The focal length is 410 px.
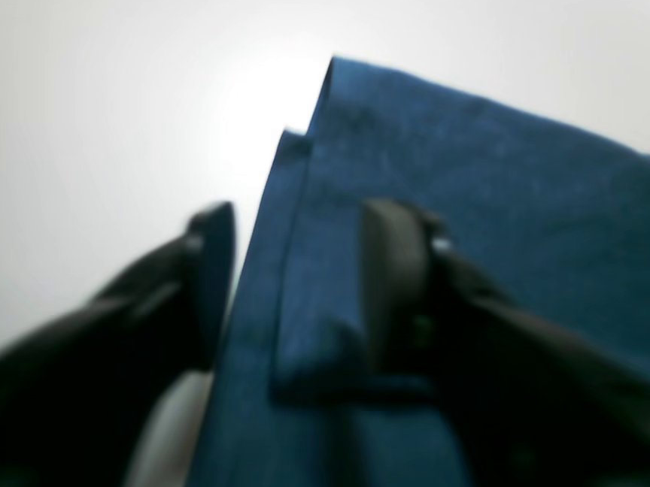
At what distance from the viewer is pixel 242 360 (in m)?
0.156

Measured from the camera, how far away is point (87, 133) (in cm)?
18.7

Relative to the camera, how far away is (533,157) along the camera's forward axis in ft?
0.668

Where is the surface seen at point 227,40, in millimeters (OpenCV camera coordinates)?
(-50, -104, 209)

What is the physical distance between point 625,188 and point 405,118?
11.1 cm

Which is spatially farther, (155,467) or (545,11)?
(545,11)

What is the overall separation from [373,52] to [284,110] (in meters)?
0.058

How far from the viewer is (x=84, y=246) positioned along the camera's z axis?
0.559 feet

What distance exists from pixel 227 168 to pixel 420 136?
93 mm

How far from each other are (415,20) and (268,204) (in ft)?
0.434

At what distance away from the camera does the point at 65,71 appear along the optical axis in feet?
0.642

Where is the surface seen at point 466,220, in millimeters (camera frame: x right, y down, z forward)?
(65, -10, 192)

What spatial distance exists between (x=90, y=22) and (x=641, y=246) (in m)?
0.294

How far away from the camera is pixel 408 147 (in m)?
0.199

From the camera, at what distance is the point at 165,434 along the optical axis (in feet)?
0.496

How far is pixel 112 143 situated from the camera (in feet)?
0.613

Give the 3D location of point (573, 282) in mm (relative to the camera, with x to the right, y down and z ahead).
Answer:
(111, 18, 189)

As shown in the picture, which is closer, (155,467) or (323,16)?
(155,467)

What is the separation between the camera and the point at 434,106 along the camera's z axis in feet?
0.672

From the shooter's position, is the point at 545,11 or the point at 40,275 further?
the point at 545,11

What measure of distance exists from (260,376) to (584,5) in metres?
0.264
